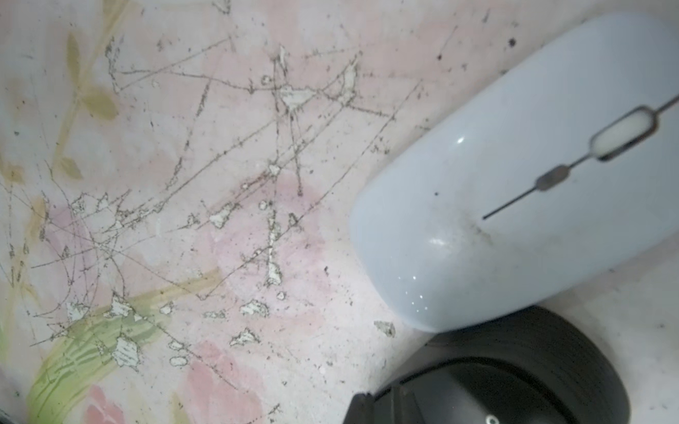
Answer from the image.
The white mouse at pixel (545, 169) or the surface at (381, 420): which one is farther away from the camera? Return JSON.

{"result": "surface at (381, 420)"}

The surface at (599, 164) or the surface at (598, 298): which one is farther away from the camera? Return JSON.

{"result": "surface at (598, 298)"}

The surface at (616, 315) or the surface at (7, 6): which one is farther away from the camera? Return JSON.

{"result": "surface at (7, 6)"}

The surface at (274, 233) or the surface at (636, 200): which one is farther away from the camera? Return JSON.

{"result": "surface at (274, 233)"}

